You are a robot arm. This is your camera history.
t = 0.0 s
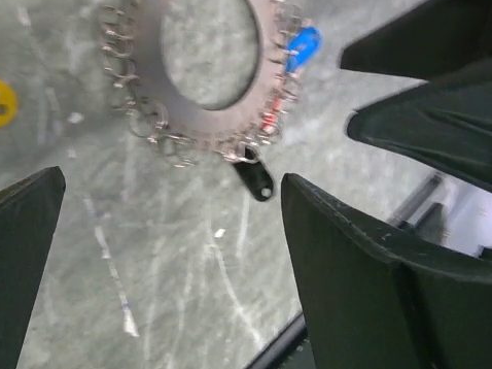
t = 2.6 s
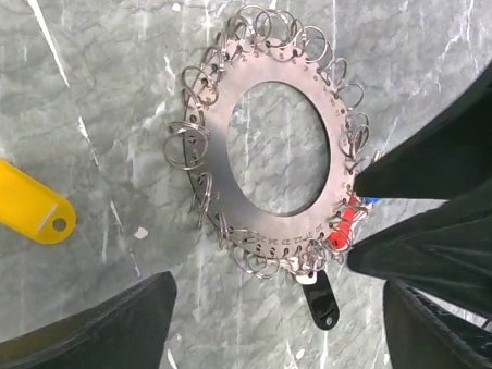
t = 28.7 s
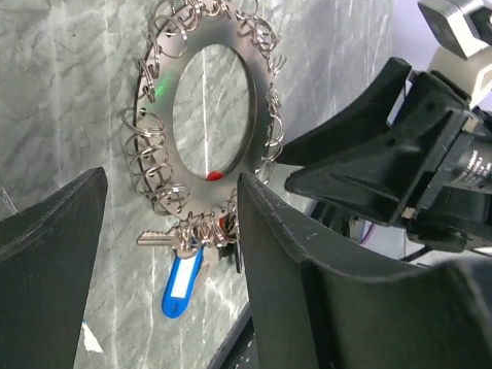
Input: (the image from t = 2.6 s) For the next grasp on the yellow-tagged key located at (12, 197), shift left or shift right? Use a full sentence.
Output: Aligning the TCP with the yellow-tagged key located at (12, 197) requires a shift to the left.
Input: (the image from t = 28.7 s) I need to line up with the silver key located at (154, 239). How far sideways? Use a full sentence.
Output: The horizontal offset in the image from the tool tip to the silver key located at (154, 239) is 1.2 centimetres to the left.
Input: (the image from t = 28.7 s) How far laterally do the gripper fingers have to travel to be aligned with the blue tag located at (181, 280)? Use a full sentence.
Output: Laterally, the blue tag located at (181, 280) lies away from the gripper tips by 0.3 centimetres to the right.
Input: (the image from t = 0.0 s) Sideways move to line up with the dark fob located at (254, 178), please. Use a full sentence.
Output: In the left-right direction, the dark fob located at (254, 178) is displaced from the claw by 5.7 centimetres to the right.
